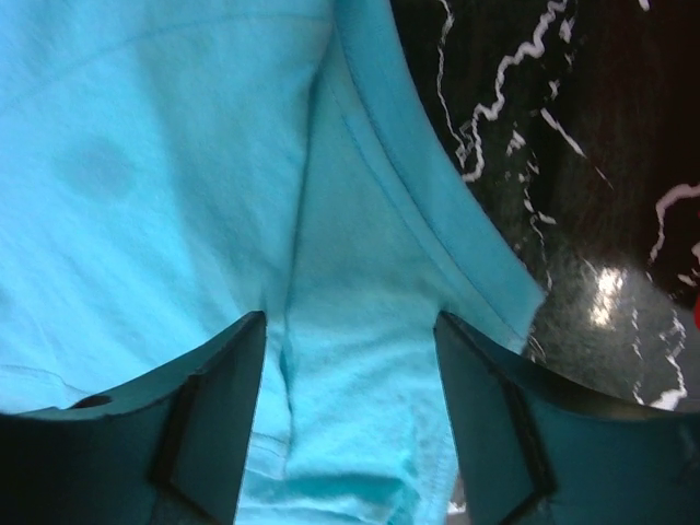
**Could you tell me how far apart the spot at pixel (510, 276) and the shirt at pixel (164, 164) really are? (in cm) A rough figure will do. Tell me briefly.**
Just about 12cm.

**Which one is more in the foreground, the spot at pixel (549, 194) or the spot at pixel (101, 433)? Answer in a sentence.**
That would be the spot at pixel (101, 433).

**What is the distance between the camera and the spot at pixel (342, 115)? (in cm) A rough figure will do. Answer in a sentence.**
The camera is 12cm from the spot at pixel (342, 115).

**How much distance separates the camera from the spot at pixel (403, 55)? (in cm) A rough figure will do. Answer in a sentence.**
I'd say 12cm.

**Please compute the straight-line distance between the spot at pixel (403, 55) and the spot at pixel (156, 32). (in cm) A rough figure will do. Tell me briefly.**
Estimated: 7cm.

